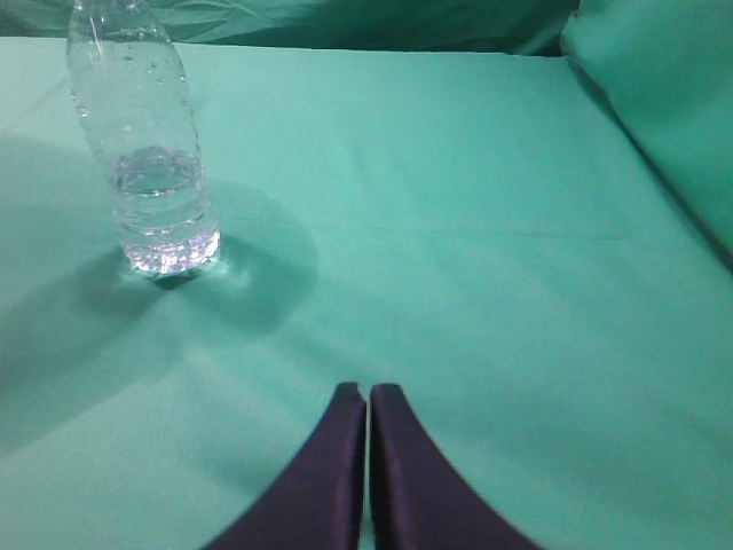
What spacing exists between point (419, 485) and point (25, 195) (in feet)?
1.390

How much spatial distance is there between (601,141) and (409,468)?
1.472ft

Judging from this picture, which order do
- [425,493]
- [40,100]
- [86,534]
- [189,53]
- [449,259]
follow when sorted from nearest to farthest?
1. [425,493]
2. [86,534]
3. [449,259]
4. [40,100]
5. [189,53]

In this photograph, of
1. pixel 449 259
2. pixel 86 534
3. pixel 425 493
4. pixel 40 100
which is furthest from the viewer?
pixel 40 100

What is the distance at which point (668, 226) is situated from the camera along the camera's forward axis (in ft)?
1.239

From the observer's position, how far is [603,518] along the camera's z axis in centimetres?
22.6

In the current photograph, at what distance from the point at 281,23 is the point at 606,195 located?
0.434 metres

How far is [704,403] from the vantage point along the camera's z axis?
26.8 cm

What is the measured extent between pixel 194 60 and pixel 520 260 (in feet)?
1.482

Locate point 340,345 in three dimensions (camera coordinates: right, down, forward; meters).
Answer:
(-0.015, 0.048, 0.296)

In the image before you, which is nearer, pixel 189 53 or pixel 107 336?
pixel 107 336

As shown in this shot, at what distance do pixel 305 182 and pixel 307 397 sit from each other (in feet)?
0.642

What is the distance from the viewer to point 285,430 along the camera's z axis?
0.256 metres

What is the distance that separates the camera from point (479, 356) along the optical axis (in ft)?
0.950

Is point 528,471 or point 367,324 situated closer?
point 528,471

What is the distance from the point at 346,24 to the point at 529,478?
55.8cm

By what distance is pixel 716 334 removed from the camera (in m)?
0.302

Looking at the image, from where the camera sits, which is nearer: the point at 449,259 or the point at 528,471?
the point at 528,471

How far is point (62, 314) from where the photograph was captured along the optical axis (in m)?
0.316

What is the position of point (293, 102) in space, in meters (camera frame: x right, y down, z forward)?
(-0.071, -0.144, 0.534)

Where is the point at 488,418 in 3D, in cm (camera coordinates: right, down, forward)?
(5.5, 7.6, 26.1)

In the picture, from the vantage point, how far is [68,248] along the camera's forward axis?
36.2 centimetres

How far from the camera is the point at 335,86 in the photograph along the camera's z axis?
22.12 inches
